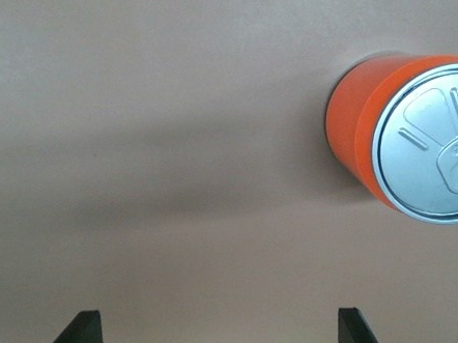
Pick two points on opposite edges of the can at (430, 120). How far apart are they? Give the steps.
Real size: about 17.1 cm
Edge pixels: (429, 222), (432, 55)
Size in the image = sqrt((432 - 429)^2 + (222 - 55)^2) = 167 px
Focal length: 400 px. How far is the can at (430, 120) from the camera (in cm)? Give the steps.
Distance = focal length * real size / size in the image = 400 * 17.1 / 167 = 41.0 cm
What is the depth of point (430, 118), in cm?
39.2
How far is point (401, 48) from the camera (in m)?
0.566
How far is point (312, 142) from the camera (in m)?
0.603
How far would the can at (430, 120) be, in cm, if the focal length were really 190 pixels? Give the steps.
Distance = focal length * real size / size in the image = 190 * 17.1 / 167 = 19.5 cm
